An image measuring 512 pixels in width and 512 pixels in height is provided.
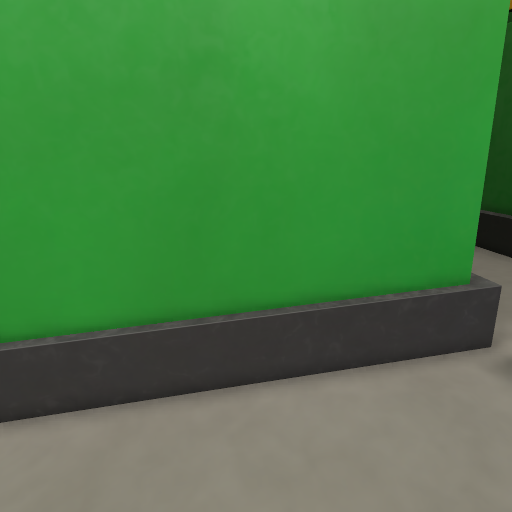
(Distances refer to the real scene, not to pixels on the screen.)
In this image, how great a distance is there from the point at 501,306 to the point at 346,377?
0.53 m

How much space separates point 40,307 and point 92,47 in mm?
405

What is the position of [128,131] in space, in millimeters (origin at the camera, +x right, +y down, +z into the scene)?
(-190, -185, 482)

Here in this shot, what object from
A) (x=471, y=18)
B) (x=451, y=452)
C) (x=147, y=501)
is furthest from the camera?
(x=471, y=18)

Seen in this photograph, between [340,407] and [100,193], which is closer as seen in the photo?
[100,193]

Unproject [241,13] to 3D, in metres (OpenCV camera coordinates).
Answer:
(-0.021, -0.344, 0.461)

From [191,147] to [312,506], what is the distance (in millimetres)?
514

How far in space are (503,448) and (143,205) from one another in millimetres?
635

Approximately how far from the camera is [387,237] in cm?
59.6

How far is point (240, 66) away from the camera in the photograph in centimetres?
48.0

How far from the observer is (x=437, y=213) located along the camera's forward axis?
59.7 cm

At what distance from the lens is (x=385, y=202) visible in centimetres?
57.5

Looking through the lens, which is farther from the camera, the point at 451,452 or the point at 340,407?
the point at 340,407

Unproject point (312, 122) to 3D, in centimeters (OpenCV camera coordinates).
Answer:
(9.0, -21.3, 51.8)

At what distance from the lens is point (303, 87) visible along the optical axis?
1.644ft

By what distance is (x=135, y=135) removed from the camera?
485 mm

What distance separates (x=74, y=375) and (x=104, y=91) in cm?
45.9

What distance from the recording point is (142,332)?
1.811ft

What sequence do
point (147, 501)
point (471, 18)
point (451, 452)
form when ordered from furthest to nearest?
point (471, 18) > point (451, 452) > point (147, 501)

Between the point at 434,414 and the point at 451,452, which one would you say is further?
the point at 434,414

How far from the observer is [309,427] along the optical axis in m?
0.51

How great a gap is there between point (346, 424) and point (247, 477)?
174 millimetres

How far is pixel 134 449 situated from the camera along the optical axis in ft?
1.62
